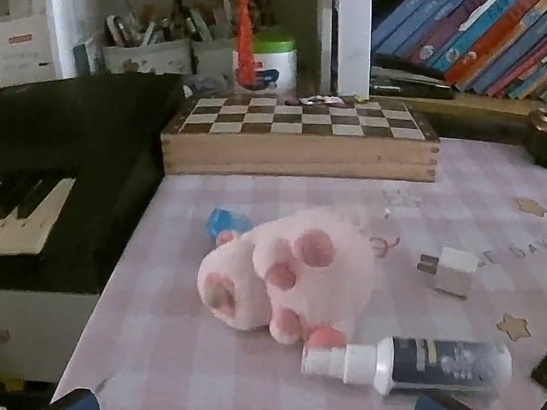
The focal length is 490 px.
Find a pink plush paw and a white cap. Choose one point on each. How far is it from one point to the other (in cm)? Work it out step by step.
Pink plush paw: at (283, 274), depth ≈ 27.5 cm
White cap: at (353, 365), depth ≈ 26.0 cm
Difference across the image ≈ 6.2 cm
Depth difference = 27.5 - 26.0 = 1.5 cm
Straight-line distance = √(difference across the image² + depth difference²) = √(6.2² + 1.5²) = 6.4 cm
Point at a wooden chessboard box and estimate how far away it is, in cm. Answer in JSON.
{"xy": [300, 140], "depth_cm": 47.3}
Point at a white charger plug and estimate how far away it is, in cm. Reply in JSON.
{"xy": [452, 271], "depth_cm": 32.9}
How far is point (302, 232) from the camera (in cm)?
26.4
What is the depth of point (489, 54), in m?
0.597
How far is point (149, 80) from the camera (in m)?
0.592
